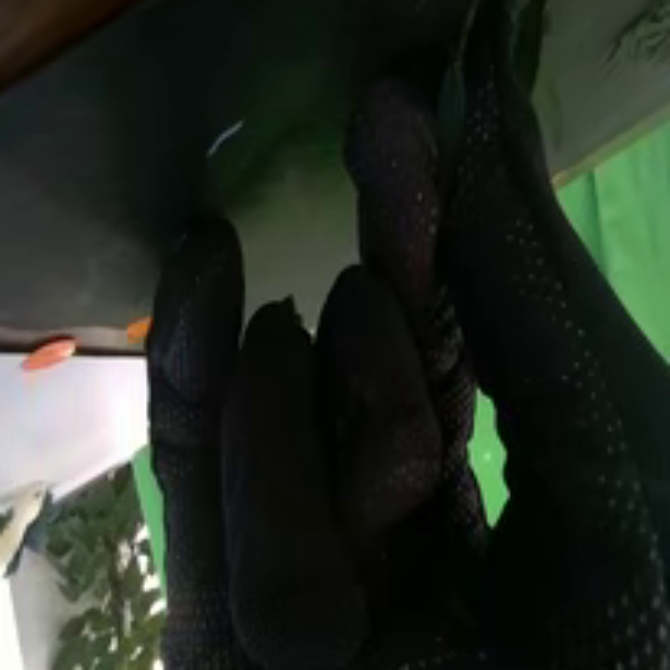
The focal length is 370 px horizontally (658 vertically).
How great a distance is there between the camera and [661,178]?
1.043m

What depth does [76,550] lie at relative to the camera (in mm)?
2624

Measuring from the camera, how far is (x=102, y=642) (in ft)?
8.763

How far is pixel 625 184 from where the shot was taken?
106.8cm

